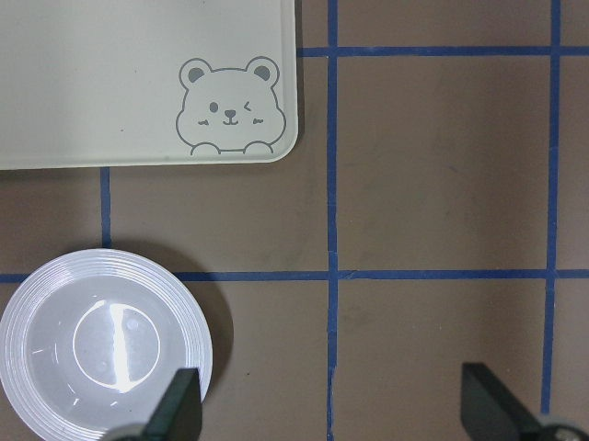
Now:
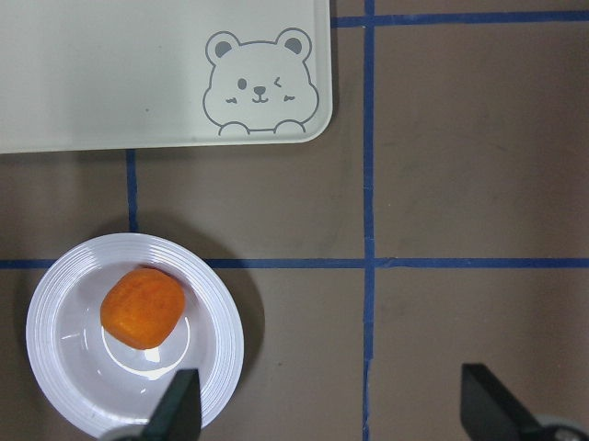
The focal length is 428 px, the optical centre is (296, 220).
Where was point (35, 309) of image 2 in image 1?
[6, 324]
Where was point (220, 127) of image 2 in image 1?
[192, 147]
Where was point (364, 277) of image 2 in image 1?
[328, 289]
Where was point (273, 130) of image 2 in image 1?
[243, 151]
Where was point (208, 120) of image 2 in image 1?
[181, 141]
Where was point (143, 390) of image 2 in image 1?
[113, 403]
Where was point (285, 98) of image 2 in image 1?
[254, 121]
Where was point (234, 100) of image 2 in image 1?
[206, 122]
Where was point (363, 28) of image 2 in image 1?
[326, 58]
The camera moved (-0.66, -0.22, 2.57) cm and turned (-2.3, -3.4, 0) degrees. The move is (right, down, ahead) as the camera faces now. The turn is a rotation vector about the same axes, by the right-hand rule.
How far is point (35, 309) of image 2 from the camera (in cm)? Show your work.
Match in image 1: (6, 324)
Lens distortion: small
With the camera's turn undone = (6, 324) rotated by (2.3, 3.4, 0) degrees = (44, 302)
Shift in x = 44 - 35 = 9 px, too small to triangulate
Depth by eye ≈ 43.0 cm
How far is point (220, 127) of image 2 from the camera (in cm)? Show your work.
Match in image 1: (192, 147)
Lens distortion: small
With the camera's turn undone = (192, 147) rotated by (2.3, 3.4, 0) degrees = (218, 130)
Shift in y = 130 - 127 = 3 px, too small to triangulate
Depth by eye ≈ 43.0 cm
